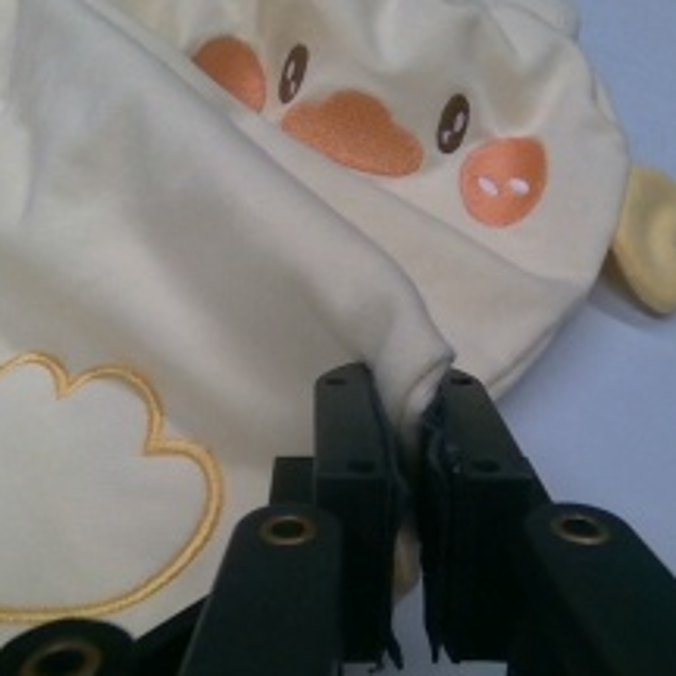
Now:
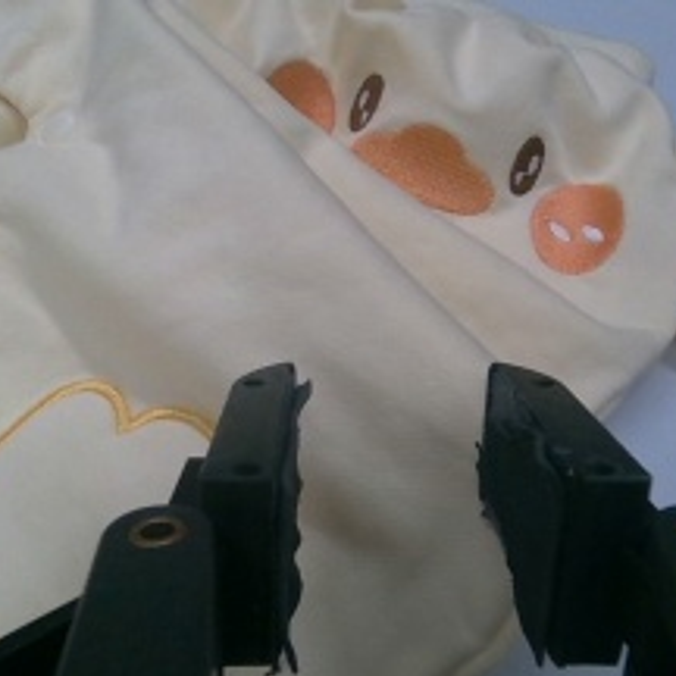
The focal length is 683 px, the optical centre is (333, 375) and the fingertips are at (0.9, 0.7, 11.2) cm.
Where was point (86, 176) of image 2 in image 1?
[10, 161]
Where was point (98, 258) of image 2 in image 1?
[33, 243]
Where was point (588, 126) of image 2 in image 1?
[510, 80]
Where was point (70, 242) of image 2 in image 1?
[5, 230]
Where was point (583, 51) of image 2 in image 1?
[501, 6]
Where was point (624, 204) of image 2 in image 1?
[547, 155]
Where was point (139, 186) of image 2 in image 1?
[68, 169]
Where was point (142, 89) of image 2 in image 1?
[65, 70]
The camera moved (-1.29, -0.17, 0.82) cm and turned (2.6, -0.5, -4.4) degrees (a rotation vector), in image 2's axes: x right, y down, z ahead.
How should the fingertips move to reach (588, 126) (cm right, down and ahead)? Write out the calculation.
Match in image 1: (510, 80)
Lens distortion: small
Without the rotation = (510, 80) rotated by (-2.6, 0.5, 4.4) degrees = (534, 130)
Disparity in x = 534 - 588 = -54 px
Pixels from centre = 534 - 333 = 201 px
Depth = (focal length * move right - pixels from centre * move ahead) / disparity = (683 * (-1.29) - 201 * 0.82) / (-54) = (-881.07 - 164.82) / (-54) = -1045.89 / (-54) = 19.4 cm
Right of the camera = (x - centre x) * depth / focal length = (588 - 333) * 19.4 / 683 = 7.2 cm
Down from the camera = (y - centre y) * depth / focal length = (126 - 375) * 19.4 / 683 = -7.1 cm
Offset = (right, down, depth) - fingertips = (7.2, -7.1, 19.4) - (0.9, 0.7, 11.2) = (6.3, -7.8, 8.2) cm
Between the fingers? no
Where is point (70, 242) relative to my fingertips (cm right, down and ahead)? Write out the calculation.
Match in image 1: (5, 230)
Lens distortion: small
Without the rotation = (5, 230) rotated by (-2.6, 0.5, 4.4) degrees = (26, 239)
Disparity in x = 26 - 70 = -44 px
Pixels from centre = 26 - 333 = -307 px
Depth = (focal length * move right - pixels from centre * move ahead) / disparity = (683 * (-1.29) - (-307) * 0.82) / (-44) = (-881.07 - (-251.74)) / (-44) = -629.33 / (-44) = 14.3 cm
Right of the camera = (x - centre x) * depth / focal length = (70 - 333) * 14.3 / 683 = -5.5 cm
Down from the camera = (y - centre y) * depth / focal length = (242 - 375) * 14.3 / 683 = -2.8 cm
Offset = (right, down, depth) - fingertips = (-5.5, -2.8, 14.3) - (0.9, 0.7, 11.2) = (-6.4, -3.5, 3.1) cm
Between the fingers? no
